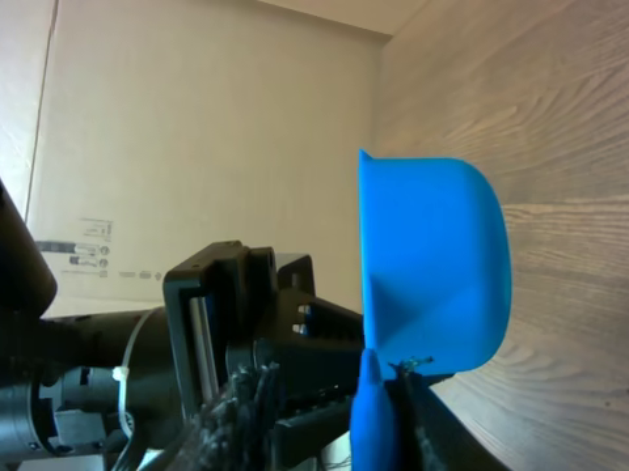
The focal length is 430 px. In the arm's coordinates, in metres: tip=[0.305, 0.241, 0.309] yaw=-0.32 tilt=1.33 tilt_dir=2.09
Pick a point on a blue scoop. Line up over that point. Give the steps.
Blue scoop: pixel (429, 262)
Spot straight below the gripper: right of the image
Offset right in the image ≈ -0.011 m
Offset up in the image ≈ 0.034 m
Image right, in the arm's axes = (cos(yaw), sin(yaw)) = (cos(-0.32), sin(-0.32)) = (0.949, -0.315)
Image up, in the arm's axes = (-sin(yaw), cos(yaw)) = (0.315, 0.949)
Move = offset right × image right + offset up × image up = -0.011 × (0.949, -0.315) + 0.034 × (0.315, 0.949) = (0.000, 0.036) m
Goal = tip + move = (0.305, 0.241) + (0.000, 0.036) = (0.305, 0.277) m
Length of the move = √(0.000² + 0.036²) = 0.036 m
Lined up before moving (within 0.02 m)? 0.036 ≥ 0.02, so no
